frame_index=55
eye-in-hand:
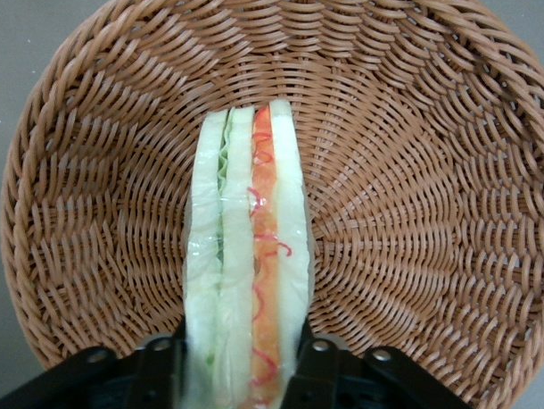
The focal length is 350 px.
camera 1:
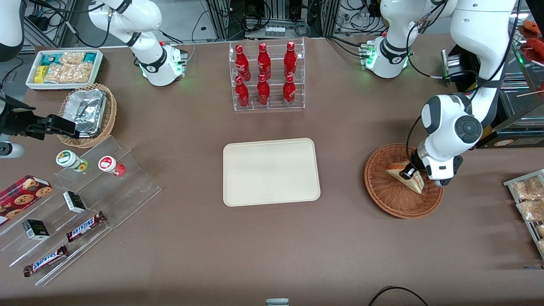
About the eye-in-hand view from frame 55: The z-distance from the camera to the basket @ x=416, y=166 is 203 millimetres.
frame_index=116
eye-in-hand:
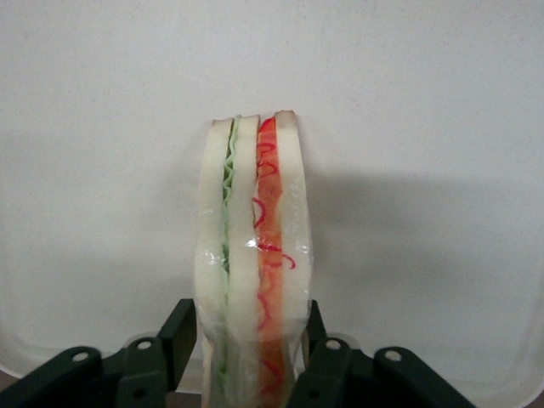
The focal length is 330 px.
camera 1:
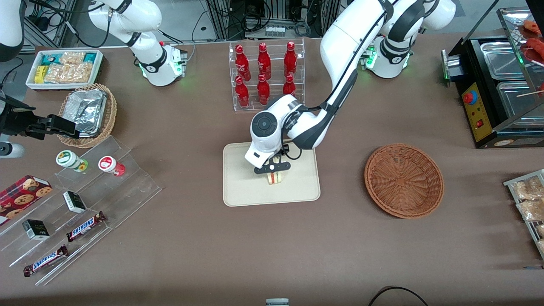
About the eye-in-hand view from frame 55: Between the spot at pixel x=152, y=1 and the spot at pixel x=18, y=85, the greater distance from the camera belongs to the spot at pixel x=18, y=85.
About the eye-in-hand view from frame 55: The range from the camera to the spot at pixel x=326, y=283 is 221 millimetres.
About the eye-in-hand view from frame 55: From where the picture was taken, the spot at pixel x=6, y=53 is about 210 millimetres away.
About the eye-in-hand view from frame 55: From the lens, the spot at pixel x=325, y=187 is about 210 millimetres away.
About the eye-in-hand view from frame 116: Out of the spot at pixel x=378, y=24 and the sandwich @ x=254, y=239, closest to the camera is the sandwich @ x=254, y=239.
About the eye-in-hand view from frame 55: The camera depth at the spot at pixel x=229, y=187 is 140 millimetres.
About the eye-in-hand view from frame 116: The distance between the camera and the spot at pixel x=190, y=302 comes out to 150 millimetres.
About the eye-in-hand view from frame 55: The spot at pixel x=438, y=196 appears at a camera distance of 206 millimetres.
